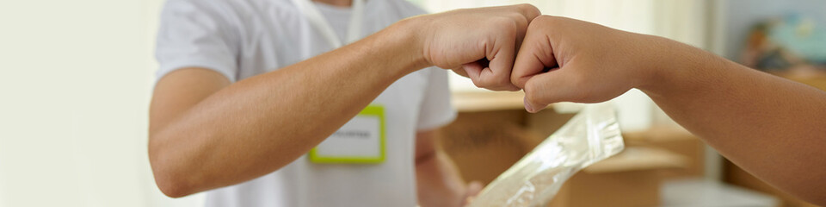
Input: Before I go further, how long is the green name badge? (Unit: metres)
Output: 0.11
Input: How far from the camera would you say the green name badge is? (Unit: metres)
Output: 1.24
